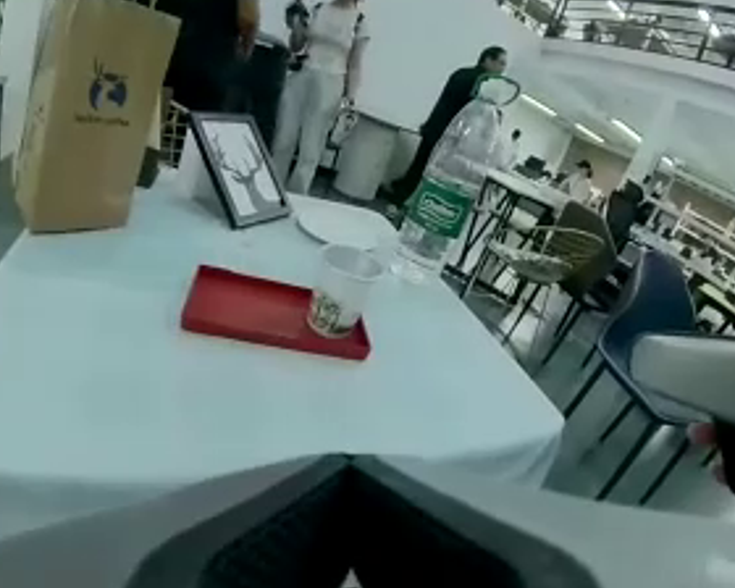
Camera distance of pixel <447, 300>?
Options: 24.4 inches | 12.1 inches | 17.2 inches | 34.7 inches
24.4 inches
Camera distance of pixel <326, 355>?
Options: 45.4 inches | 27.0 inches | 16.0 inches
16.0 inches
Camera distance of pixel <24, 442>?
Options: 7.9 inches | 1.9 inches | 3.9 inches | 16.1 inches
7.9 inches
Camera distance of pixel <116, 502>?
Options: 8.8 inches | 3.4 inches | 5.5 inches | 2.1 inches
8.8 inches
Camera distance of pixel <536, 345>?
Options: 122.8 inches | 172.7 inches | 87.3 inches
87.3 inches
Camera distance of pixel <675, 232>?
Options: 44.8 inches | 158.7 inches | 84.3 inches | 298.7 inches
158.7 inches
